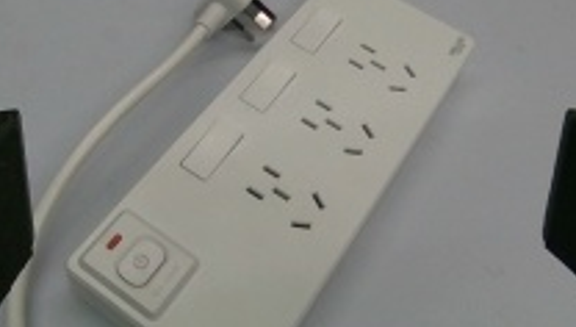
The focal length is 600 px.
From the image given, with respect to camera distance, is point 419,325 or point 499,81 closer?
point 419,325

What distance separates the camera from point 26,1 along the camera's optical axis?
31.6cm

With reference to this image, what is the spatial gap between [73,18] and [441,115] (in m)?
0.202

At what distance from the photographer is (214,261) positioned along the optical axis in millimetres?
235

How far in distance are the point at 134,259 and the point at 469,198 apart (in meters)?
0.160

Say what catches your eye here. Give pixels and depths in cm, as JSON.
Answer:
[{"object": "plug", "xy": [245, 12], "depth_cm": 30.8}]

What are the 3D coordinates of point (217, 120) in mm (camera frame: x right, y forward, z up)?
(-32, 266, 19)

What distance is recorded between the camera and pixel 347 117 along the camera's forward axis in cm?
27.7

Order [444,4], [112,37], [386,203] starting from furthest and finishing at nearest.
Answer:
[444,4] > [112,37] > [386,203]

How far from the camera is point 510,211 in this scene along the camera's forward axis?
0.293 metres

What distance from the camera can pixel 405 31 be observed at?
308 millimetres

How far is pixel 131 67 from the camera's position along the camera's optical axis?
0.305 metres

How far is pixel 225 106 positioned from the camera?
27.0cm

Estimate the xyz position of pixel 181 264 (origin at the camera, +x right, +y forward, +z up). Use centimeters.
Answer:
(-4.1, 23.0, -3.9)

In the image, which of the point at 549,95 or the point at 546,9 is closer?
the point at 549,95

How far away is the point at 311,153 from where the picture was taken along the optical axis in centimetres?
26.5

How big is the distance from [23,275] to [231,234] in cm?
8.4

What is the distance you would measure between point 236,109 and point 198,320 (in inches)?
3.75
